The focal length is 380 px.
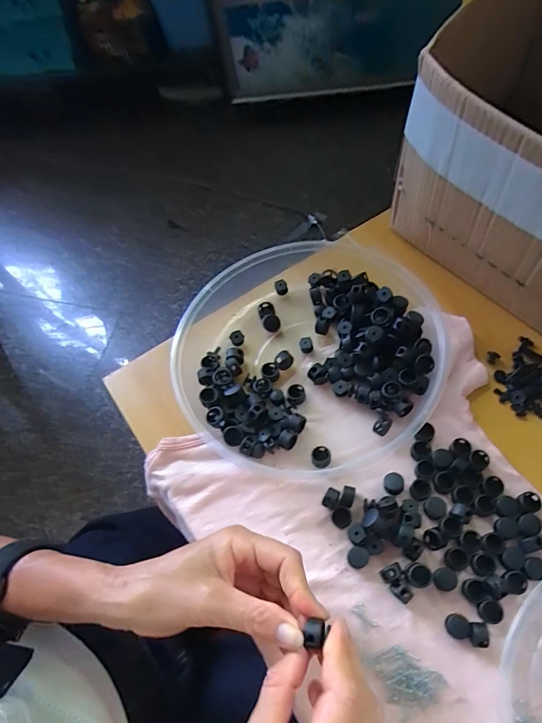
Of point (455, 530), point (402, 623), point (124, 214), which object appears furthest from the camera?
point (124, 214)

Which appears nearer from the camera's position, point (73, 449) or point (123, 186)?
point (73, 449)

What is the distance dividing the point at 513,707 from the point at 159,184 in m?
1.497

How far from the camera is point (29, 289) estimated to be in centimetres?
126.7

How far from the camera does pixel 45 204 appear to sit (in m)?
1.424

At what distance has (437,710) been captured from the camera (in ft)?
0.650

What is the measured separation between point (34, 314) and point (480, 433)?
1210 mm

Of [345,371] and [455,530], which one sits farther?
[345,371]

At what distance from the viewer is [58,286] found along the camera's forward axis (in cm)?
124.5

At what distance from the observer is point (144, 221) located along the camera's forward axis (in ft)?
4.420

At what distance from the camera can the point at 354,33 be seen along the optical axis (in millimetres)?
1249

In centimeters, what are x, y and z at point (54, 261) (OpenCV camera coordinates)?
(-59.9, -24.6, 130.8)

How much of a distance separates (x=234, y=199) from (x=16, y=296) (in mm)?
668

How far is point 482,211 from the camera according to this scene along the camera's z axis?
32.2cm

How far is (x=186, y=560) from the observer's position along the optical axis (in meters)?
0.227

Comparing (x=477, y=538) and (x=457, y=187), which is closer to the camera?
(x=477, y=538)

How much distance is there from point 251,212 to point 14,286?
2.323ft

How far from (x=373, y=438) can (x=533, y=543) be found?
0.147m

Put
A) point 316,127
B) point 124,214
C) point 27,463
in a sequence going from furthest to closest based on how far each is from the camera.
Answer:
point 316,127 → point 124,214 → point 27,463

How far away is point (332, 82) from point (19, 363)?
120.8 centimetres

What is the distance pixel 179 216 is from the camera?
1.318m

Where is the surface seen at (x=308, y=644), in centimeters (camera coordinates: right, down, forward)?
(2.2, 16.7, 18.9)

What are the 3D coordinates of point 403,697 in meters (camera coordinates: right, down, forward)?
(0.091, 0.232, 0.206)
